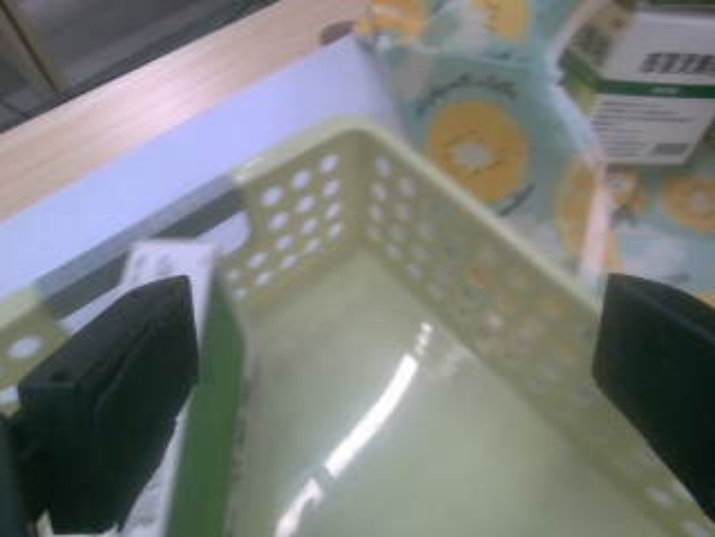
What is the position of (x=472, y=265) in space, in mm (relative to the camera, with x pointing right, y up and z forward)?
(47, 1, 200)

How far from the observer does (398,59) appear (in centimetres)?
22.2

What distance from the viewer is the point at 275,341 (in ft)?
0.789

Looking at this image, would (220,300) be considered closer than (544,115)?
Yes

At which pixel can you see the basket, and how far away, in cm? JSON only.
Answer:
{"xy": [499, 269], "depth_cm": 18.8}

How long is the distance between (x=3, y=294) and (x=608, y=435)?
29.9 cm

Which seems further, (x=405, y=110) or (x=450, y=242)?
(x=405, y=110)

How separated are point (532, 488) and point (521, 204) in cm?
12.3

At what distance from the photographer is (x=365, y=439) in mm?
216

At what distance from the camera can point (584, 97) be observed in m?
0.244

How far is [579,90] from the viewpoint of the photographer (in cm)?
24.5

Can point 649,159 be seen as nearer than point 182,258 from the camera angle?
No

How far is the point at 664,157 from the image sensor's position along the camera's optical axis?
26.3cm

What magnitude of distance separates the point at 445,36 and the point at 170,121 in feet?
0.741

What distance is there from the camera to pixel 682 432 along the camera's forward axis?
0.246ft

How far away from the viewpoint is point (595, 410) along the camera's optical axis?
0.615ft

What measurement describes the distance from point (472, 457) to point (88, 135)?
331mm

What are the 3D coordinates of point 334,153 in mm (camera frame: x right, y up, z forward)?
(-10, 50, 212)
